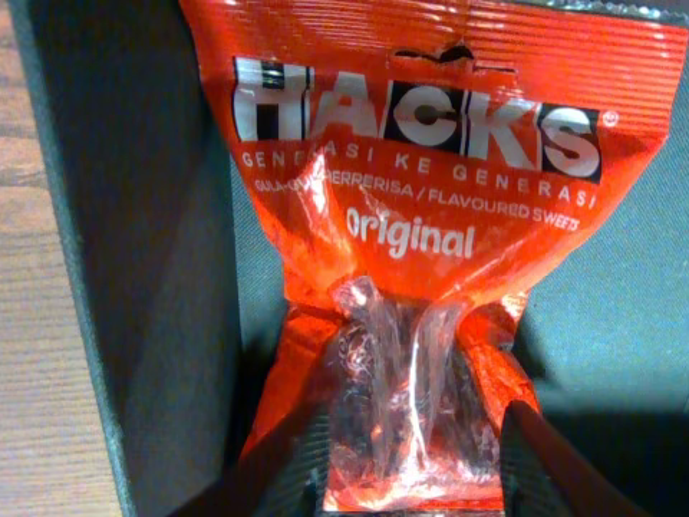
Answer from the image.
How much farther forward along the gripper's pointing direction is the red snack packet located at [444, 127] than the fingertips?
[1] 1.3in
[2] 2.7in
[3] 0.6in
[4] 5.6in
1
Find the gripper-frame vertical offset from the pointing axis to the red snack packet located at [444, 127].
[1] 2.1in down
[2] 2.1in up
2
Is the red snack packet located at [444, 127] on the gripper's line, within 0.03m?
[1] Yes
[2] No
2
